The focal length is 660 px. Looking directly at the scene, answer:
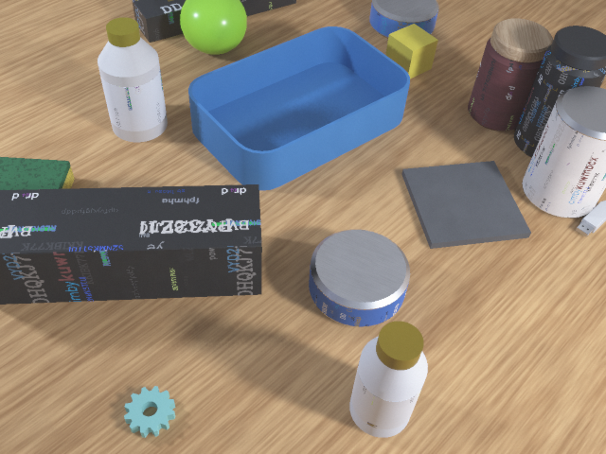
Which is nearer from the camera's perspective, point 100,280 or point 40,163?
point 100,280

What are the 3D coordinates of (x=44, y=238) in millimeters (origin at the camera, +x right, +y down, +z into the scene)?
(-202, 9, 517)

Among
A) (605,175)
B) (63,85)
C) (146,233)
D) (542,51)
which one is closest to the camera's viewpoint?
(146,233)

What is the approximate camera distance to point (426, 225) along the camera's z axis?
24.63 inches

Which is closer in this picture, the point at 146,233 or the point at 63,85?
the point at 146,233

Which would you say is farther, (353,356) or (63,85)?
(63,85)

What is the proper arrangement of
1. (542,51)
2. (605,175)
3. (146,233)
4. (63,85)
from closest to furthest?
1. (146,233)
2. (605,175)
3. (542,51)
4. (63,85)

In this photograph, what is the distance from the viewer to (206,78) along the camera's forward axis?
69.3 cm

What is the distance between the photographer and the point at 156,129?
2.269 feet

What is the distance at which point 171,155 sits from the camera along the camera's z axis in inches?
26.85

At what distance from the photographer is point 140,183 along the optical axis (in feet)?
2.147

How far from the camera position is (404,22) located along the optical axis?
0.811m

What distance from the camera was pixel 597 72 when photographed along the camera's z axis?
617 mm

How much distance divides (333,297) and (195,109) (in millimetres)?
257

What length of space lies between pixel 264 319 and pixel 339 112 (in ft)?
0.924

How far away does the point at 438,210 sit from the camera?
25.16 inches

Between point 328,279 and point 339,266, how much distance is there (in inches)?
0.68

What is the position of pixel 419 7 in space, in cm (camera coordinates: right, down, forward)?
(14.6, -27.6, 82.7)

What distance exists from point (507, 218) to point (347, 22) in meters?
0.368

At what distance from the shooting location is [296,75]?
0.776 m

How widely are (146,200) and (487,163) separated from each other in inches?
13.89

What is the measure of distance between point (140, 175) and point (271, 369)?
253mm

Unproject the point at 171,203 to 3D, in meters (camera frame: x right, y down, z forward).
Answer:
(-0.109, -0.019, 0.547)
